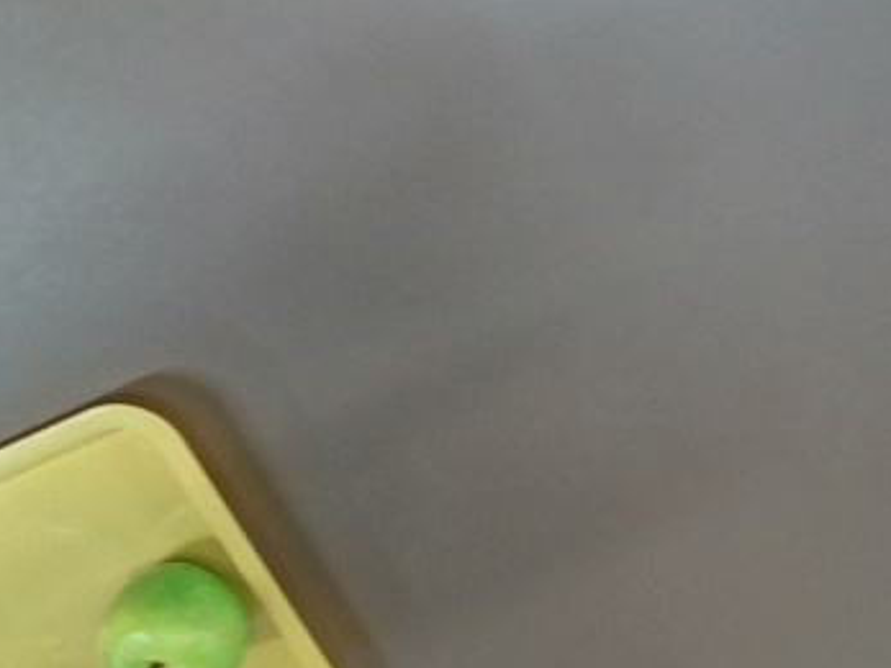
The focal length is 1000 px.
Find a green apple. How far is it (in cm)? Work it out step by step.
Location: (178, 628)
Endpoints: (107, 618), (242, 652)
Apparent span = sqrt((242 - 107)^2 + (652 - 618)^2) = 139 px
Physical span ≈ 7.6 cm
Distance from the camera = focal length * physical span / apparent span = 1000 * 7.6 / 139 = 54.7 cm
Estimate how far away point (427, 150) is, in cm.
51.3
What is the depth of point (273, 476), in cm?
58.4
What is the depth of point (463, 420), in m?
0.571
